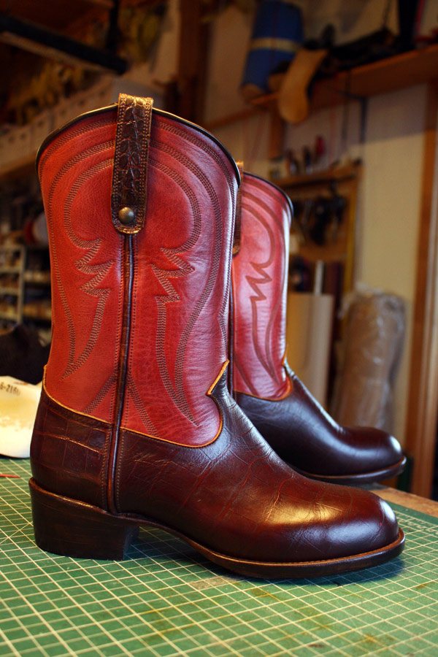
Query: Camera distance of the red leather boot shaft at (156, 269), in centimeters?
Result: Maybe 81.8 centimeters.
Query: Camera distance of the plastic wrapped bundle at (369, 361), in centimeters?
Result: Maybe 216.6 centimeters.
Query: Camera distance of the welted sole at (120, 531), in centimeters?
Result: Maybe 82.9 centimeters.
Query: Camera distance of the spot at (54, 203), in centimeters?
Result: Maybe 83.5 centimeters.
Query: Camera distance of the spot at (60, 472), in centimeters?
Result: Maybe 82.6 centimeters.
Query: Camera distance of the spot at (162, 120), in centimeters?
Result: Maybe 80.6 centimeters.
